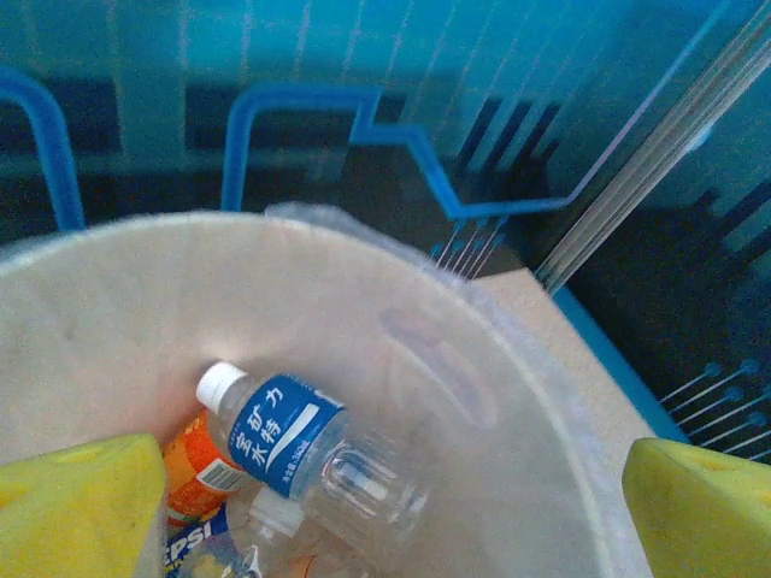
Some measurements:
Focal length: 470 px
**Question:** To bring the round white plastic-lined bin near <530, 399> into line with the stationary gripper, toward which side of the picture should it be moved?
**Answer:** left

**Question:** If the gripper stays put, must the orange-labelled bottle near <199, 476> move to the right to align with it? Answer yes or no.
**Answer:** yes

